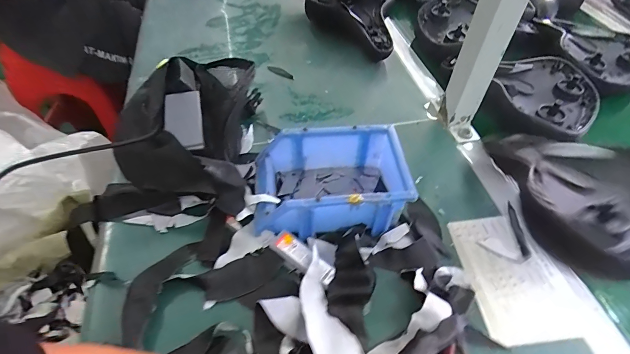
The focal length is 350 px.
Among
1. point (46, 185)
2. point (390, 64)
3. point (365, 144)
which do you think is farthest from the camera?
point (46, 185)

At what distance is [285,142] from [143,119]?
236 mm

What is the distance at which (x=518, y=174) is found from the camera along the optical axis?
0.41m

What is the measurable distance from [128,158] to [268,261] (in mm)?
224

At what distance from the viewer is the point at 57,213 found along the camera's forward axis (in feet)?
2.73

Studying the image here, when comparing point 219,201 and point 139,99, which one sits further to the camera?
point 139,99

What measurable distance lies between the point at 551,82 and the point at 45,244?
3.518 ft

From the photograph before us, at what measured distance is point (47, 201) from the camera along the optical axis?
0.86 m

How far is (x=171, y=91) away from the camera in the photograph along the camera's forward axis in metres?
0.52

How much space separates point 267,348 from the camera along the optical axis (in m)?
0.34

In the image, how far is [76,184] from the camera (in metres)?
0.88

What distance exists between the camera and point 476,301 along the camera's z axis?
36.8 cm

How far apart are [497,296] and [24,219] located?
3.546 feet

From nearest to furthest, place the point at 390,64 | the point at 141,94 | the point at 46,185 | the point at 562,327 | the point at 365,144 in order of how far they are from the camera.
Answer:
the point at 562,327 → the point at 365,144 → the point at 141,94 → the point at 390,64 → the point at 46,185

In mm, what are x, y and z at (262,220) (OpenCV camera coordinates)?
(-59, 50, 394)

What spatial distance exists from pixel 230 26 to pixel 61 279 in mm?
699

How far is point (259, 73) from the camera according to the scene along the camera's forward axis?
2.192ft

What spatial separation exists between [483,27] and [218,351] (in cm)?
49.3

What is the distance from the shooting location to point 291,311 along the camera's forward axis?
1.125ft

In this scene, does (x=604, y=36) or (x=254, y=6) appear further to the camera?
(x=254, y=6)

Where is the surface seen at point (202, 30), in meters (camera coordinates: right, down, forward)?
(-0.273, -0.357, 0.864)

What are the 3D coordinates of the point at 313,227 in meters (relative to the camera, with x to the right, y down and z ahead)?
(-0.002, 0.059, 0.402)

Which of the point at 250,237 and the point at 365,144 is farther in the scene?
the point at 365,144
